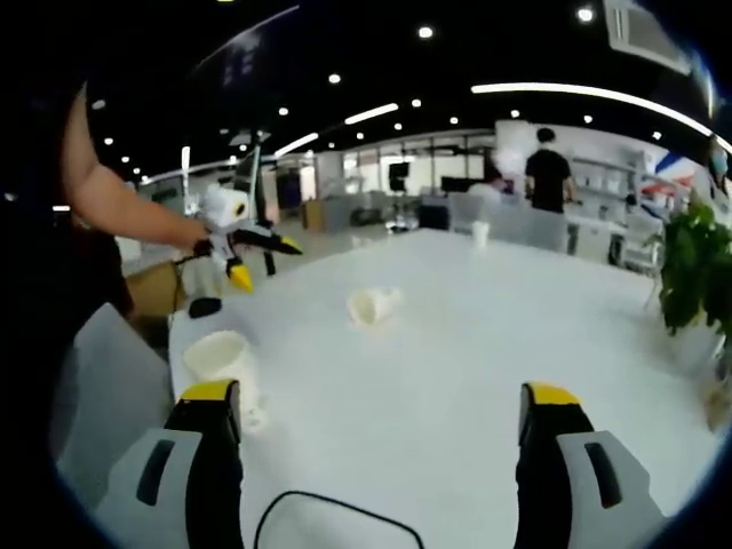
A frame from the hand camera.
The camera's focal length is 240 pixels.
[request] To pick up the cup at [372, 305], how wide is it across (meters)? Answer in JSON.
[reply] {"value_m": 0.064}
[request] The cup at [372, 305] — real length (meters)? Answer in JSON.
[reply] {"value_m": 0.092}
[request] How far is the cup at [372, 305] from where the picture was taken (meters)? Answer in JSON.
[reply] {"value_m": 0.421}
